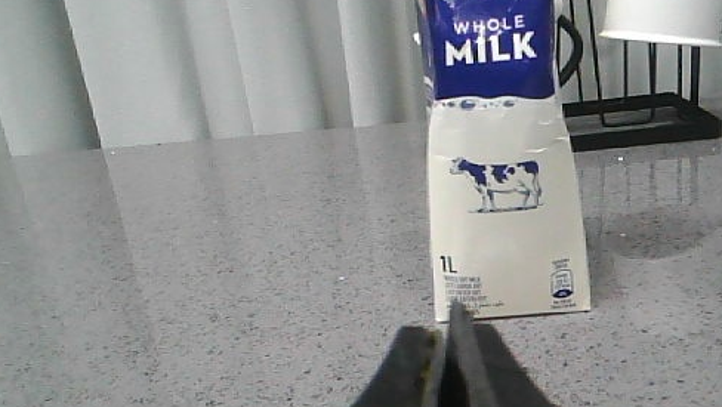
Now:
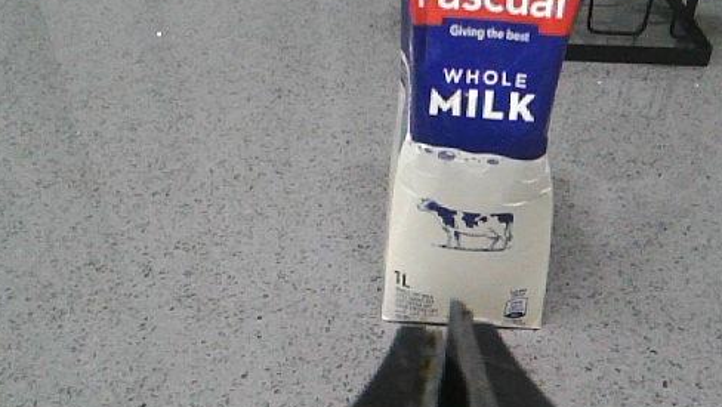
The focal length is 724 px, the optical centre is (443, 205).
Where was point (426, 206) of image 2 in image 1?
[458, 167]
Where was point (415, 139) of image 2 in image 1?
[438, 98]
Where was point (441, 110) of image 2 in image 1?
[456, 60]
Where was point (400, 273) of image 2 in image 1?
[445, 258]
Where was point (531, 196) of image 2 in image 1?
[550, 141]
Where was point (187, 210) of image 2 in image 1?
[249, 278]
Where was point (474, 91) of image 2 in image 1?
[481, 38]
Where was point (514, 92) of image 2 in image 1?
[515, 33]
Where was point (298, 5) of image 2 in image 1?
[341, 152]
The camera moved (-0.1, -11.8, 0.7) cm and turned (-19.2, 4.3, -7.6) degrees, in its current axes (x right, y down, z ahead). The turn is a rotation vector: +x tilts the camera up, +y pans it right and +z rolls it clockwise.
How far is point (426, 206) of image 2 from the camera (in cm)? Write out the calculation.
Match in image 1: (458, 167)
Lens distortion: small
Without the rotation = (458, 167) rotated by (19.2, -4.3, 7.6) degrees = (425, -91)
Disparity in y = -91 - 206 = -297 px
Pixels from centre = -91 - 205 = -296 px
Depth = (focal length * move down - pixels from centre * move ahead) / disparity = (724 * (-11.8) - (-296) * 0.7) / (-297) = (-8543.2 - (-207.2)) / (-297) = -8336 / (-297) = 28.1 cm
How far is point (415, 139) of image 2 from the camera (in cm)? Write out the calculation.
Match in image 1: (438, 98)
Lens distortion: small
Without the rotation = (438, 98) rotated by (19.2, -4.3, 7.6) degrees = (413, -177)
Disparity in y = -177 - 139 = -316 px
Pixels from centre = -177 - 205 = -382 px
Depth = (focal length * move down - pixels from centre * move ahead) / disparity = (724 * (-11.8) - (-382) * 0.7) / (-316) = (-8543.2 - (-267.4)) / (-316) = -8275.8 / (-316) = 26.2 cm
